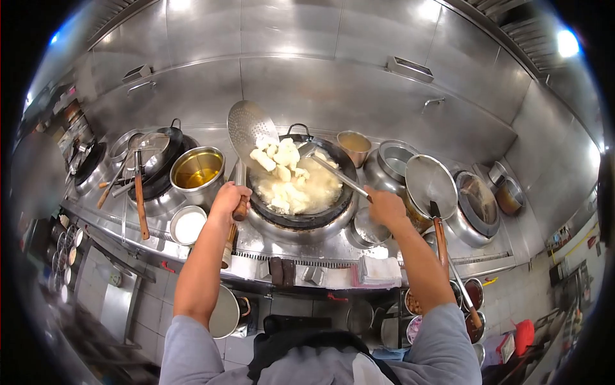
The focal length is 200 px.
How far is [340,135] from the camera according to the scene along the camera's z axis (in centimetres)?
102.6

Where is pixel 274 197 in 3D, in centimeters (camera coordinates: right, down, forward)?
(-13.5, 0.3, 68.8)

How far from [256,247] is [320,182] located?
1.223 feet

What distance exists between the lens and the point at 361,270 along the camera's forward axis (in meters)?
0.63

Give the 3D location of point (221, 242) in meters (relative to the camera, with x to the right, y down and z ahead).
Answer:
(-0.190, 0.096, 0.373)

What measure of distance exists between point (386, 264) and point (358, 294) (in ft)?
1.58

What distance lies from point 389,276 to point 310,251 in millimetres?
333

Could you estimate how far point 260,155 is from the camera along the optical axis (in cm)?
68.8

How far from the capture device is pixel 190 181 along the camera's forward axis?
28.31 inches

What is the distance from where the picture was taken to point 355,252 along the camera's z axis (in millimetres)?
795

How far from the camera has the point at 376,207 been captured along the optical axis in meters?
0.46

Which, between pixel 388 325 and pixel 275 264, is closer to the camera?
pixel 275 264

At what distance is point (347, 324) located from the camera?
879 millimetres

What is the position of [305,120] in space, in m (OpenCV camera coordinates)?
(-0.051, -0.521, 1.285)

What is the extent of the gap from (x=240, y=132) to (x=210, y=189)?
24.7cm

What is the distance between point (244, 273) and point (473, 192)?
59.09 inches

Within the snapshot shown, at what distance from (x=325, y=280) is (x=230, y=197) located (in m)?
0.45

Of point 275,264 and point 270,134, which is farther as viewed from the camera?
point 270,134

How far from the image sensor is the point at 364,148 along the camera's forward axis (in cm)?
102.1

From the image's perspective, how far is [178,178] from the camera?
0.69 m

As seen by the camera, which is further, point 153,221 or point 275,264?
point 153,221
